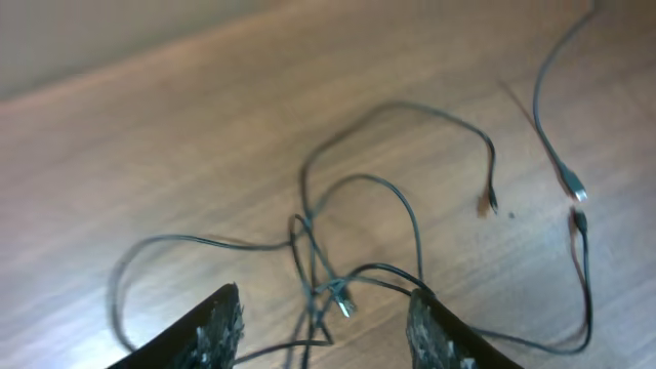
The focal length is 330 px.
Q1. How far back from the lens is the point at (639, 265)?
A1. 31.4 cm or so.

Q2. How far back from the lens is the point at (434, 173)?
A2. 34.5 cm or so.

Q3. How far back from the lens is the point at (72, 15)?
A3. 33.4 cm or so.

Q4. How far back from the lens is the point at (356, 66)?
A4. 39.3 cm or so.

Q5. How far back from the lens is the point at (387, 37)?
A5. 41.0 cm or so.

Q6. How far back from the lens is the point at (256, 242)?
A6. 31.6 cm or so.

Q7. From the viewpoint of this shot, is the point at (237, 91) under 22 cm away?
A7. nope

